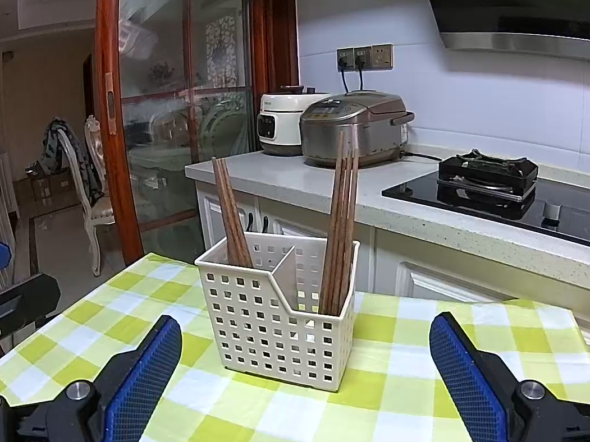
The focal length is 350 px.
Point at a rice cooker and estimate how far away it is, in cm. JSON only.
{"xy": [280, 109], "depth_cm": 115.2}
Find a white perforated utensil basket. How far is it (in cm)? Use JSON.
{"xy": [270, 329], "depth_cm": 33.5}
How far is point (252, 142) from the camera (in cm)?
158.0
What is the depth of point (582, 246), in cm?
42.5
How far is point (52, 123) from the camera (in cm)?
175.3
